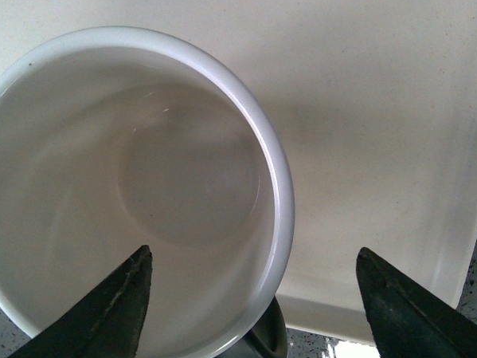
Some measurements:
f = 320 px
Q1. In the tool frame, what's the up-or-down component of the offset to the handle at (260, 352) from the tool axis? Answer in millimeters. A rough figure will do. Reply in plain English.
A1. Relative to where the jaws point in the wrist view, the handle at (260, 352) is 24 mm down.

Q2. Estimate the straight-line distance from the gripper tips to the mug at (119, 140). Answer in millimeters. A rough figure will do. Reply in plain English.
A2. From the end effector fingertips to the mug at (119, 140) it is 100 mm.

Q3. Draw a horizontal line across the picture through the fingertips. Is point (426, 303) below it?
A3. Yes.

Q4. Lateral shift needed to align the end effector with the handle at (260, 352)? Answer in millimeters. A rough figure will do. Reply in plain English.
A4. Seen from the wrist camera, the handle at (260, 352) is offset from the fingertips by 3 mm right.

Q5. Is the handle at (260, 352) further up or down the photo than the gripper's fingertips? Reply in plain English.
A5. The handle at (260, 352) is further down in the photo.

